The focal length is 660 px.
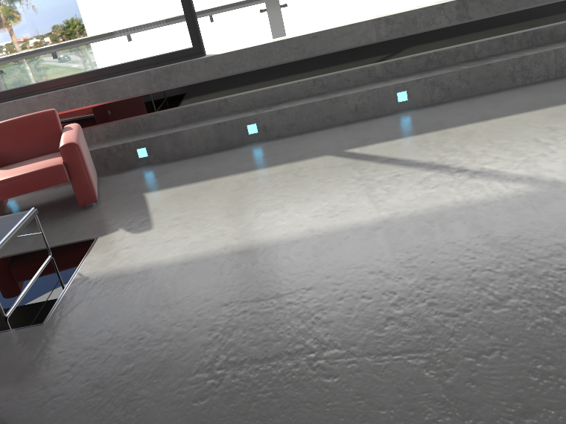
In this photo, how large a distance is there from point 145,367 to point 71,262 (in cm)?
195

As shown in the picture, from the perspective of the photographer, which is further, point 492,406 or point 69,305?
point 69,305

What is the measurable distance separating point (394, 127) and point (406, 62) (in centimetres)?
112

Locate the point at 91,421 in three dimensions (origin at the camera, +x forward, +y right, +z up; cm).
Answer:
(317, -93, -102)

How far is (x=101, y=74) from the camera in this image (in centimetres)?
754

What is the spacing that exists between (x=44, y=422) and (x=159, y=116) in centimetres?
487

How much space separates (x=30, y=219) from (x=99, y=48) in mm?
3095

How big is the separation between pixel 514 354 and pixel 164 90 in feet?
18.0

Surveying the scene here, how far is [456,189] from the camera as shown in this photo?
4.87 m

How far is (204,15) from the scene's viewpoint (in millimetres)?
9459

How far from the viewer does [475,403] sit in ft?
8.98

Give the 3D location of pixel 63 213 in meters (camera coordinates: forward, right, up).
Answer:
(6.38, -2.14, -0.02)

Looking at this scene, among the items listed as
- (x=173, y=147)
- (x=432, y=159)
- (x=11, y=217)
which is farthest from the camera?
(x=173, y=147)

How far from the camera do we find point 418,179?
17.1ft

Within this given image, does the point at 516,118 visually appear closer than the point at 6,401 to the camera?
No

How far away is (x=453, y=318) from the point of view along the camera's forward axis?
11.0 ft

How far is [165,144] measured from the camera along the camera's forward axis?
7324 mm

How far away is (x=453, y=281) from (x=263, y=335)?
109 centimetres

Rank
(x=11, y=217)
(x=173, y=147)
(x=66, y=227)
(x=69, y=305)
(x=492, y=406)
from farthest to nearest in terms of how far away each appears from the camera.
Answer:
(x=173, y=147) > (x=66, y=227) > (x=11, y=217) > (x=69, y=305) > (x=492, y=406)

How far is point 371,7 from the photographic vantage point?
9535 mm

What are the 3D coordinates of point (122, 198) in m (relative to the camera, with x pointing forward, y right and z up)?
(6.42, -1.57, 0.13)

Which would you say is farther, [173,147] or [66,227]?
[173,147]

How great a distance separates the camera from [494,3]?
7.19 meters
